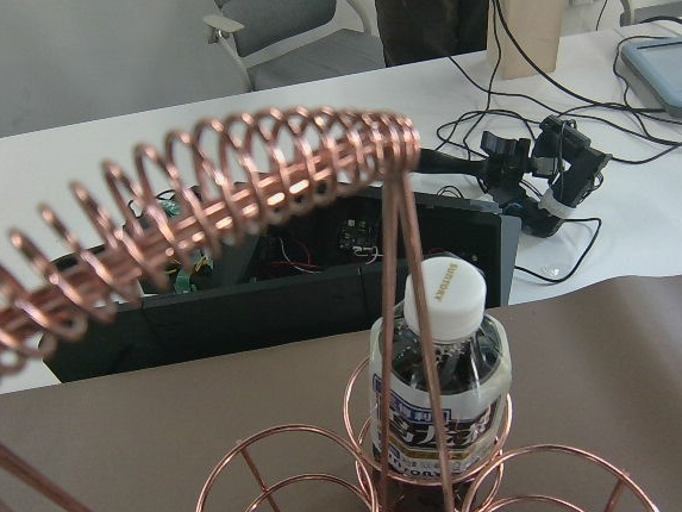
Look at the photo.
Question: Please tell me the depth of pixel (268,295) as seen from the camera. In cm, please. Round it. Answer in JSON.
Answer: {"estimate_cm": 46}

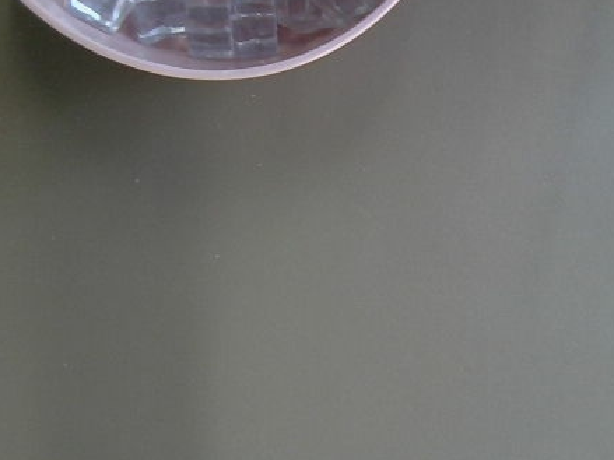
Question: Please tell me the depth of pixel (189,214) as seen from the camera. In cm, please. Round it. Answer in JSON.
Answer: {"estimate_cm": 35}

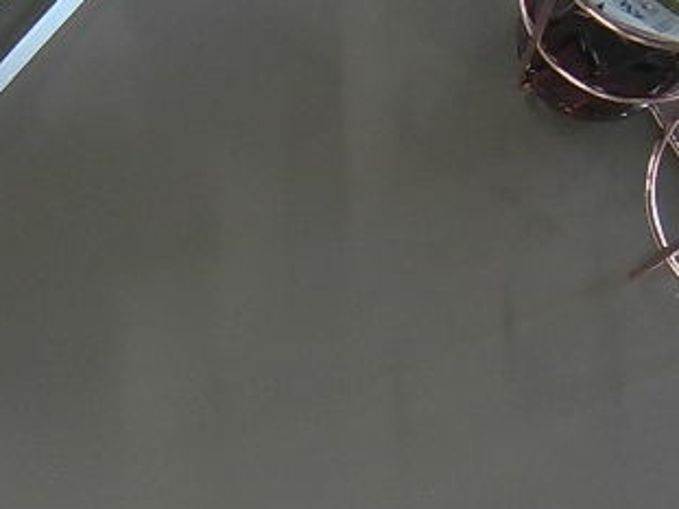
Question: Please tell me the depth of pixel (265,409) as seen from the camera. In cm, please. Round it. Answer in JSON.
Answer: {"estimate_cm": 41}

